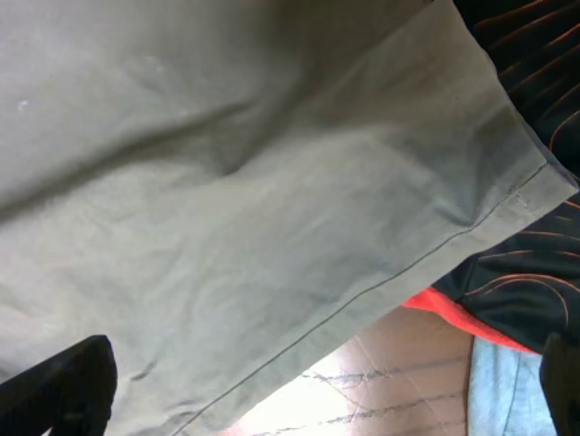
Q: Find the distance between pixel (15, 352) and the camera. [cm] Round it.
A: Approx. 23 cm.
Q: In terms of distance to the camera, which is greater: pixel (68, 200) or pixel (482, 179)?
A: Pixel (68, 200).
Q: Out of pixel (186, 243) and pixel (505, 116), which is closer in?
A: Pixel (505, 116).
